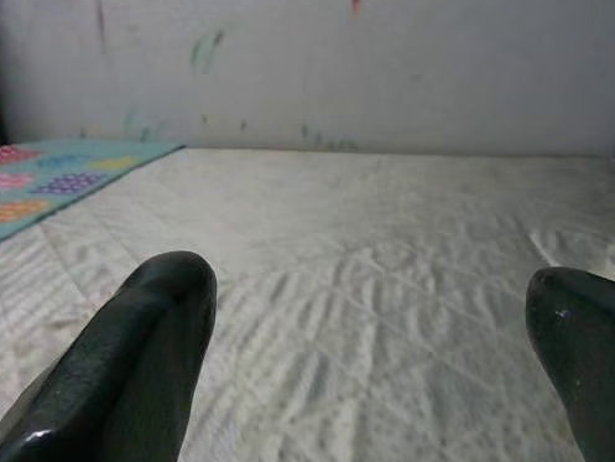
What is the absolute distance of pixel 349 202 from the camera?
104.7 centimetres

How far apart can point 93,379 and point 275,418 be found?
0.446 metres

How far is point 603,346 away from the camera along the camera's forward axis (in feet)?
0.236

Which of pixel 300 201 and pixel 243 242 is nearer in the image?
pixel 243 242

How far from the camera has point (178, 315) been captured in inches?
3.26

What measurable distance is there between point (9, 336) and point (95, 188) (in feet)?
1.976

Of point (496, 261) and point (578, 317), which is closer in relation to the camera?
point (578, 317)

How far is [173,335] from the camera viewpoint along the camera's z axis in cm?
8.1

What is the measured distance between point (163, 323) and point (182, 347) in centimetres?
1.1

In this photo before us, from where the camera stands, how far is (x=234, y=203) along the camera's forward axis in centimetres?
106.6

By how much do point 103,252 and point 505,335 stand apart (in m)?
0.643

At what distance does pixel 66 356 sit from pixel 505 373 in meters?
0.540

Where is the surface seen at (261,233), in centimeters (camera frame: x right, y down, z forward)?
(-8.0, 0.5, 90.8)

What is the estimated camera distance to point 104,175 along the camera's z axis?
1283 mm

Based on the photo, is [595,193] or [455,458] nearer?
[455,458]

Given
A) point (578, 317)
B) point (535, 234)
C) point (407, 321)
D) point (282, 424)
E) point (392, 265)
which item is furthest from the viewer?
point (535, 234)

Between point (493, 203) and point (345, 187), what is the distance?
0.323m

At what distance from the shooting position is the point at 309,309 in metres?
0.664

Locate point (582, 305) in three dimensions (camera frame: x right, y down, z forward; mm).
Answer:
(45, 12, 79)

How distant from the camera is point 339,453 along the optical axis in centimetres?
43.4

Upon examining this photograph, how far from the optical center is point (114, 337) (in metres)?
0.070

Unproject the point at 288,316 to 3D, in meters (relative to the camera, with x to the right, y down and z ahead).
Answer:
(-0.023, 0.110, 0.646)

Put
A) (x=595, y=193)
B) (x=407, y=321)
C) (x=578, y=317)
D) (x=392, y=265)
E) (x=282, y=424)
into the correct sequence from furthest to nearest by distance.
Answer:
(x=595, y=193)
(x=392, y=265)
(x=407, y=321)
(x=282, y=424)
(x=578, y=317)
